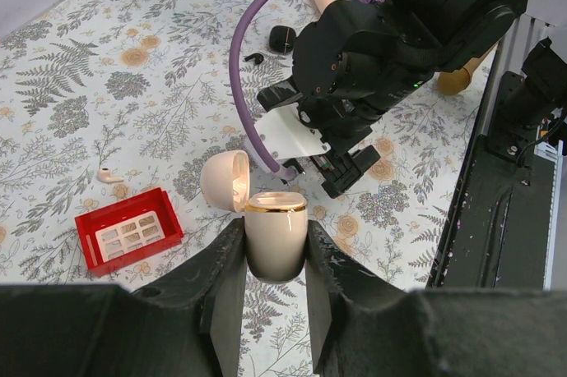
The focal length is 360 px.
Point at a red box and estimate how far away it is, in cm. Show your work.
Position in the image: (151, 200)
Opposite edges: (118, 202), (139, 260)
Apparent size = √((139 - 118)² + (260 - 202)²) = 62 px
True size ≈ 7.1 cm
Distance from the camera = focal length × true size / apparent size = 360 × 7.1 / 62 = 41.2 cm
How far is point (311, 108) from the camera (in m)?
0.366
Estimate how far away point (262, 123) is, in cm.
32.3
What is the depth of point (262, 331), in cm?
38.0
